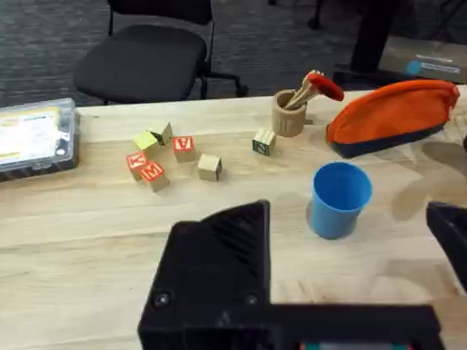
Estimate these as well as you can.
[request] Give the 3D distance separating the orange pouch seen at x=393, y=115 and the small tan wooden cup seen at x=289, y=113. I need it in centimeters.
[reply] About 17.2 centimetres.
[request] Longest side of the orange pouch seen at x=393, y=115 — how long, in centimeters?
[reply] About 23.2 centimetres.
[request] Along the viewing direction, how far away is the bright blue cup seen at x=338, y=198, in centimeters?
[reply] About 52.2 centimetres.
